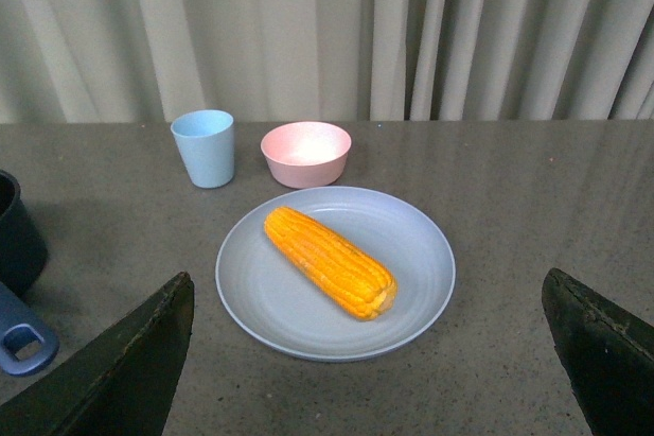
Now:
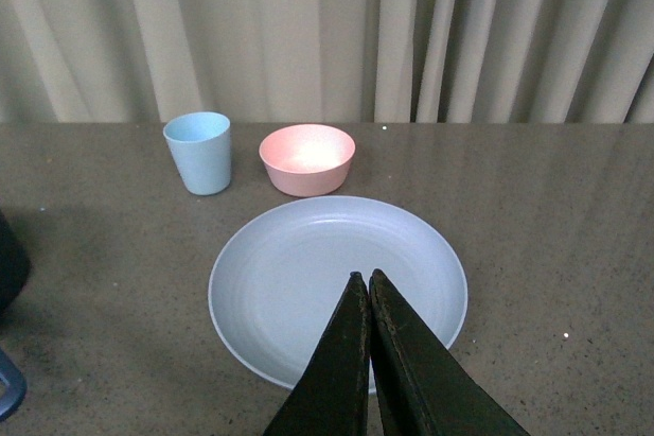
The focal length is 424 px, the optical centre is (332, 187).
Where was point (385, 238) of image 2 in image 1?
[379, 224]
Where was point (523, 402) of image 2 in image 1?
[505, 367]
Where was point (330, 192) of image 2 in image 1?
[328, 184]
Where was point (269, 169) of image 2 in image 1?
[270, 163]
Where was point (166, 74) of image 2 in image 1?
[171, 76]
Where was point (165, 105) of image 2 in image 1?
[170, 105]
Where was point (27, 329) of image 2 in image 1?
[47, 308]
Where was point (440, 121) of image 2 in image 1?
[433, 118]
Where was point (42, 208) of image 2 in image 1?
[56, 201]
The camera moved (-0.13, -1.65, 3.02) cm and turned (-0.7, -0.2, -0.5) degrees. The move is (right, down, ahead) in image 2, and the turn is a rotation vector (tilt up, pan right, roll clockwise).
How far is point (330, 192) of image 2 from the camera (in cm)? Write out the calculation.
Match in image 1: (328, 184)
Lens distortion: small
Corrected for the turn = (328, 184) rotated by (0.7, 0.2, 0.5) degrees = (330, 179)
Shift in y = 179 - 192 = -13 px
Pixels from centre = 179 - 187 = -8 px
Depth = (focal length × move down - pixels from centre × move ahead) / shift = (424 × (-1.65) - (-8) × 3.02) / (-13) = (-699.6 - (-24.16)) / (-13) = -675.44 / (-13) = 52.0 cm
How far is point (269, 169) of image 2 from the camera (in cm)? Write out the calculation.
Match in image 1: (270, 163)
Lens distortion: small
Corrected for the turn = (270, 163) rotated by (0.7, 0.2, 0.5) degrees = (272, 157)
Shift in y = 157 - 169 = -12 px
Pixels from centre = 157 - 187 = -30 px
Depth = (focal length × move down - pixels from centre × move ahead) / shift = (424 × (-1.65) - (-30) × 3.02) / (-12) = (-699.6 - (-90.6)) / (-12) = -609 / (-12) = 50.8 cm
